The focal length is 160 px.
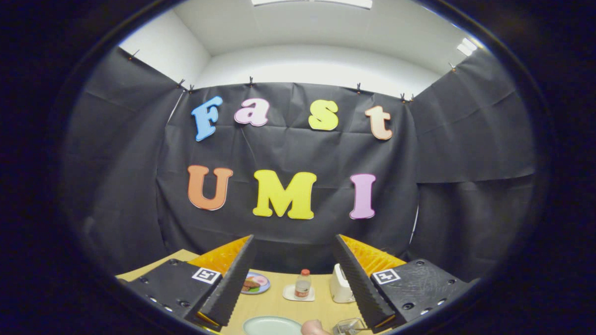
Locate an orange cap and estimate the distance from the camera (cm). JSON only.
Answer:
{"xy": [305, 272], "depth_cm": 44.6}

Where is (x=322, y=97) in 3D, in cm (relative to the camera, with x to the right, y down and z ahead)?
(18.4, -60.7, 108.9)

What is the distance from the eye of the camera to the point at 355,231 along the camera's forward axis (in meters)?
0.84

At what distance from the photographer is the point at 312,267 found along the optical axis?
779mm

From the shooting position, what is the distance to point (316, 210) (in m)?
0.88

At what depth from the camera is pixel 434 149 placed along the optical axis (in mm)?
729

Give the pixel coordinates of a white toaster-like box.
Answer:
[340,284]

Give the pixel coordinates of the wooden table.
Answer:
(274,303)

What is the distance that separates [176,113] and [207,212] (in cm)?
98.8

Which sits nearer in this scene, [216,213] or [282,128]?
[216,213]

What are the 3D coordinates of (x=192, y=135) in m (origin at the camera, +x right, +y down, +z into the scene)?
(-0.805, -0.284, 0.997)

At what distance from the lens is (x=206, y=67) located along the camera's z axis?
1.37 m

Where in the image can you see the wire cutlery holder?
(349, 327)

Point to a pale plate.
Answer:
[272, 329]

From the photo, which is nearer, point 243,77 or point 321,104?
point 321,104

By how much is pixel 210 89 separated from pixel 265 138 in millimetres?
843

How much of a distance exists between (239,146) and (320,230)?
77.1 cm

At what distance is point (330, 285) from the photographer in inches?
21.82

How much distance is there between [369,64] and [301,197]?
1717mm

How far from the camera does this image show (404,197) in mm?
848

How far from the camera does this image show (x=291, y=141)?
99.4 centimetres

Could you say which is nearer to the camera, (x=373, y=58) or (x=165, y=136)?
(x=165, y=136)
